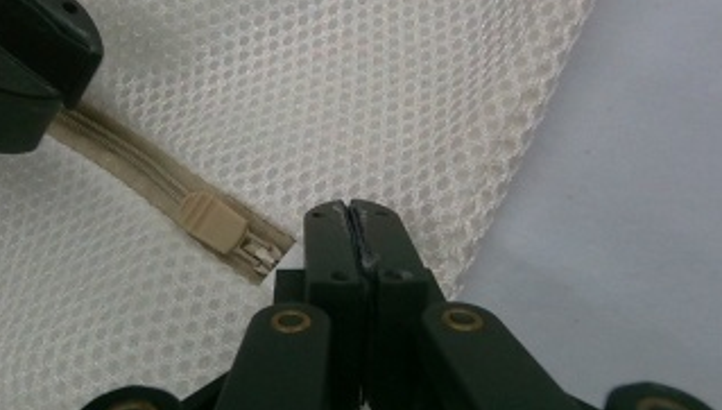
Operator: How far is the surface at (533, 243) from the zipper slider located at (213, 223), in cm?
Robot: 7.1 cm
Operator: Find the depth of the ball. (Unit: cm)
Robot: This image doesn't seem to have a ball in it.
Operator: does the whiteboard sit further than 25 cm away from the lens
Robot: I don't see a whiteboard.
